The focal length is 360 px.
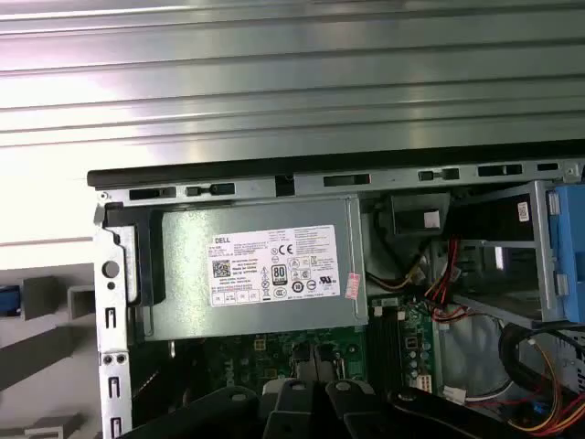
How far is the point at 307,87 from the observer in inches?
14.99

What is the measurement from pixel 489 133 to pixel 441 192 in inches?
8.41

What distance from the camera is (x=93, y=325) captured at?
14.23 inches

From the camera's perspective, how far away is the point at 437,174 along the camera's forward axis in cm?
21.1

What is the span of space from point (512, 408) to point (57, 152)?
529 mm

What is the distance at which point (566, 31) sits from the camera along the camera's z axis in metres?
0.39

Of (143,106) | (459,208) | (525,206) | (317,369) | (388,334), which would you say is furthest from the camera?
(143,106)

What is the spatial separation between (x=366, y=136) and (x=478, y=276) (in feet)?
0.60

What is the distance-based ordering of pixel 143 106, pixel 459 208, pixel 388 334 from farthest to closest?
1. pixel 143 106
2. pixel 388 334
3. pixel 459 208

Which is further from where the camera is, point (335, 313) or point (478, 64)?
point (478, 64)

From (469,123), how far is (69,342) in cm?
47.0

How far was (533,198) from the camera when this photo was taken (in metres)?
0.22

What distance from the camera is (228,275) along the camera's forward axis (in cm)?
21.5

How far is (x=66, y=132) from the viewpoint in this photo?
0.38 m

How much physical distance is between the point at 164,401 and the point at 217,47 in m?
0.34

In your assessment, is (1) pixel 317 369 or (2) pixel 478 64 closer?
(1) pixel 317 369

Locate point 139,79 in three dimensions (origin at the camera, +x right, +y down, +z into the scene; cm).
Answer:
(-16.2, -15.3, 37.9)

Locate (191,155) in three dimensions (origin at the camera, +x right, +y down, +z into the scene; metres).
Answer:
(-0.105, -0.072, 0.376)

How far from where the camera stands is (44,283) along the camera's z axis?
0.35 m

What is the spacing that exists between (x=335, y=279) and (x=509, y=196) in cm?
13.7

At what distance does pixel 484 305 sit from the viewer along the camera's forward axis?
0.912 feet

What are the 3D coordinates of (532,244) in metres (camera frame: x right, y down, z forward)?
(0.153, 0.013, 0.228)
